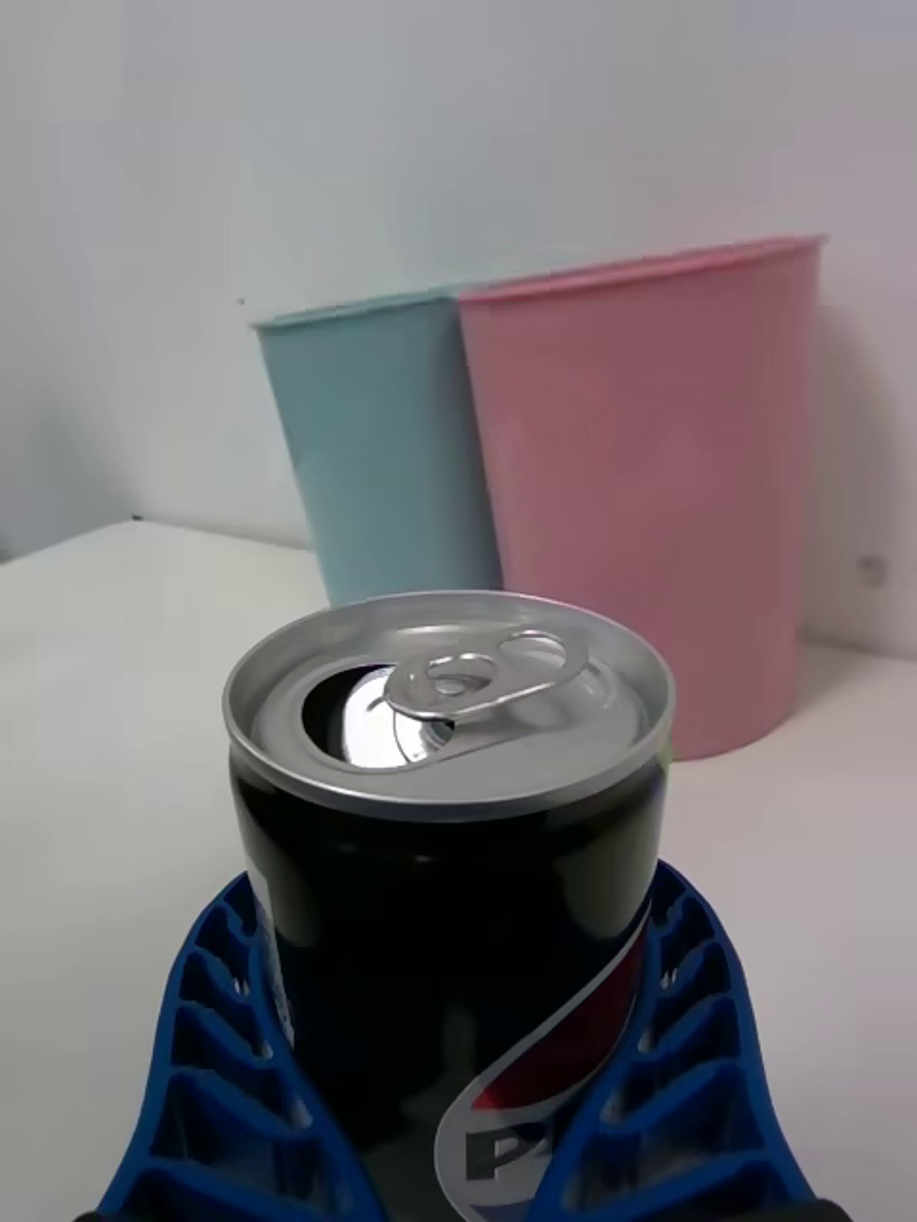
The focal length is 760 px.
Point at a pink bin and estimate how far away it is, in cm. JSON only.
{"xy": [663, 451], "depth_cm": 30.0}
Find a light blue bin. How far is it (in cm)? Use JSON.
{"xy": [381, 430], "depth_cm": 40.7}
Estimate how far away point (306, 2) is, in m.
0.500
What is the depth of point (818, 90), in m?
0.341
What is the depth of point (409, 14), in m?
0.455
